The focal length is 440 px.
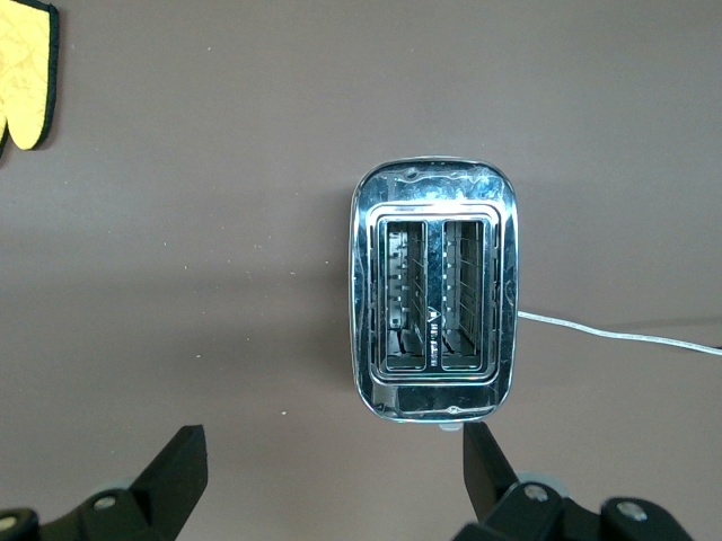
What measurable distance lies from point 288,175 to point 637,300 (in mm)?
489

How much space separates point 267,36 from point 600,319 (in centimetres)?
56.9

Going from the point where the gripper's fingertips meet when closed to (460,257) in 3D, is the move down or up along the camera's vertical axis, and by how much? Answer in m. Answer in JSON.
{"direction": "up", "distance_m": 0.077}

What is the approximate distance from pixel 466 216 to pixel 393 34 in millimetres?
299

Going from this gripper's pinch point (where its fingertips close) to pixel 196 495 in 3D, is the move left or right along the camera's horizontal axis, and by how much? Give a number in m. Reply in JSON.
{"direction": "left", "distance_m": 0.044}

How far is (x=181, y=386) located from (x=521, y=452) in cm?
48.1

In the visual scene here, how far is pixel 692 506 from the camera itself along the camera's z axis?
1.971 feet

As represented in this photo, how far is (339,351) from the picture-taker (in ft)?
1.95

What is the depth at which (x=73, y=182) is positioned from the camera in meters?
0.58

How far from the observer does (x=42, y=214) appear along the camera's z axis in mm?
583

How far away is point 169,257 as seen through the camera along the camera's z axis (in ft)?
1.92

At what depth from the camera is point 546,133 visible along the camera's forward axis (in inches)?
21.80

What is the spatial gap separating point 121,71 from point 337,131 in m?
0.29

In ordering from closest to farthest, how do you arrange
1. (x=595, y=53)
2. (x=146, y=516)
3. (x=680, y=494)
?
(x=146, y=516) < (x=595, y=53) < (x=680, y=494)

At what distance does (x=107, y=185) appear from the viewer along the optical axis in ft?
1.89

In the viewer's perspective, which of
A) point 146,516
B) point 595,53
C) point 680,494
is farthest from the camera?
point 680,494

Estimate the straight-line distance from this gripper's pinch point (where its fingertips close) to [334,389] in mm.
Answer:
448

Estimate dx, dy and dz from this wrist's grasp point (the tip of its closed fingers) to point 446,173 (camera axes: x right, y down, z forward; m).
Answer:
(0.085, -0.149, 0.227)

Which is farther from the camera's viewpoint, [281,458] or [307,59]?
[281,458]

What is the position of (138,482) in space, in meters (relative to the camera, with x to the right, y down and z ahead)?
(-0.060, 0.056, 0.116)

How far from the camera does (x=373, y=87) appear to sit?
0.56 meters

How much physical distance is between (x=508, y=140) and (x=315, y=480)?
1.747 feet

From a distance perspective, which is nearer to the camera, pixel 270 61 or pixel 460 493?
pixel 270 61

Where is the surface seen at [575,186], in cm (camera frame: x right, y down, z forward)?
(27.3, -11.1, 55.9)

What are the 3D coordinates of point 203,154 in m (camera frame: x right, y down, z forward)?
(-0.210, -0.154, 0.570)

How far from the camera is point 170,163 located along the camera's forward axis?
572 mm

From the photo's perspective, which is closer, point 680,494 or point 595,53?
point 595,53
